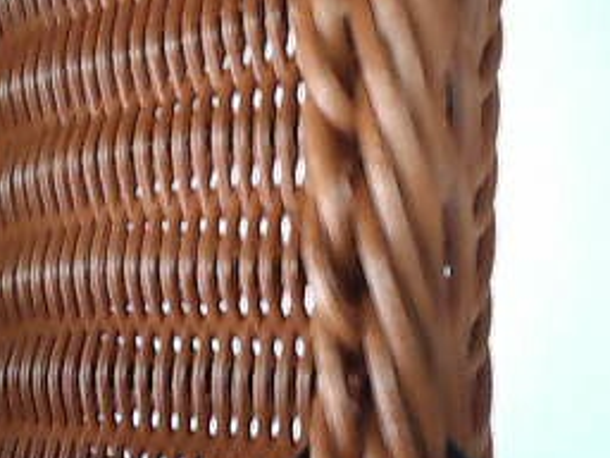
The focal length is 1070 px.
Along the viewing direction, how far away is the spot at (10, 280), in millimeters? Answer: 245 mm
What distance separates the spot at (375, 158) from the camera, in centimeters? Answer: 10.8 cm
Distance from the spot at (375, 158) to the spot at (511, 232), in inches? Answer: 12.0 in
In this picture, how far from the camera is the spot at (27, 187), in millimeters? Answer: 244 mm
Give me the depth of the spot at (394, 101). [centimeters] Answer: 10.8 cm
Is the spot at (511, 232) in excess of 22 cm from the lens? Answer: Yes
